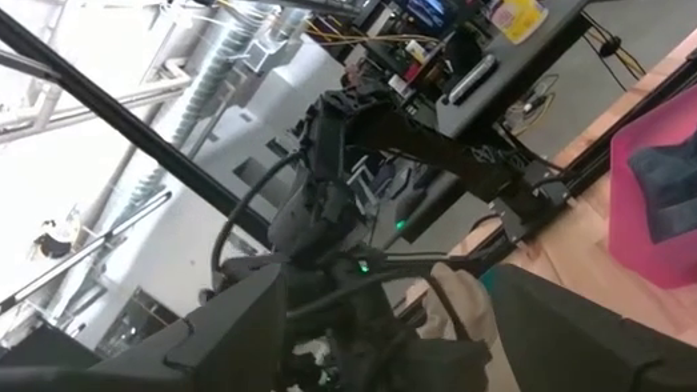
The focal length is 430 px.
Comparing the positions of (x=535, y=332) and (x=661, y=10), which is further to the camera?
(x=661, y=10)

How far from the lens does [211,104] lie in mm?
4877

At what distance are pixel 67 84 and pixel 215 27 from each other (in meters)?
4.253

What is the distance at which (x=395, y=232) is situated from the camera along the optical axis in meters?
1.192

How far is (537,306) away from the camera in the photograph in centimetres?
8.3

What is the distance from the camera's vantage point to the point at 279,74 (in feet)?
16.157

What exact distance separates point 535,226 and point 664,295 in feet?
0.918

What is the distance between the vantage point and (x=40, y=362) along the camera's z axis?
2.082 m

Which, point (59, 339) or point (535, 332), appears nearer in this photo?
point (535, 332)

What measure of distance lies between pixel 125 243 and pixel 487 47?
179.28 inches

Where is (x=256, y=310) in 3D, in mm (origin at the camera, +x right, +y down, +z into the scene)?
(-17, 21, 78)

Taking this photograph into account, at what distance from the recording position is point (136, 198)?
4.747m

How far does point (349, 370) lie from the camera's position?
0.310 m

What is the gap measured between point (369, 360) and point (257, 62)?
4.942 m

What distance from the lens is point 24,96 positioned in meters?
3.128

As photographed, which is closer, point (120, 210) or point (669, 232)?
point (669, 232)

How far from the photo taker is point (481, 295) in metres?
0.533

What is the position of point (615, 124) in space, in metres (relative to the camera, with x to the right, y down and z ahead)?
(0.455, -0.121, 0.731)

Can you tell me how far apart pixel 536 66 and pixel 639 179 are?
52.7cm

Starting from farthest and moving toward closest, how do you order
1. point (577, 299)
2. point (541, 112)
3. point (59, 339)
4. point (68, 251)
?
1. point (68, 251)
2. point (541, 112)
3. point (59, 339)
4. point (577, 299)

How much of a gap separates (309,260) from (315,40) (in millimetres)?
4931

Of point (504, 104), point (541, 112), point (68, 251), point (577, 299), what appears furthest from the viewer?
point (68, 251)

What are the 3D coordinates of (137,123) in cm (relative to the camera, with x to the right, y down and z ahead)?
(-38.2, -13.2, 78.8)
